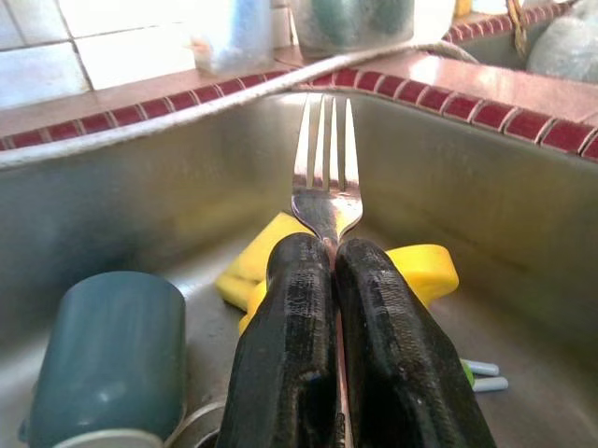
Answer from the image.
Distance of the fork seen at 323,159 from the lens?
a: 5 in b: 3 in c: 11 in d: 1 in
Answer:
a: 5 in
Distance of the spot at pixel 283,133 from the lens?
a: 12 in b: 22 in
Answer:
a: 12 in
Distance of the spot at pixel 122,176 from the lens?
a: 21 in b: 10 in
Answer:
b: 10 in
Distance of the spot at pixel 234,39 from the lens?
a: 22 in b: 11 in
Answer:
b: 11 in
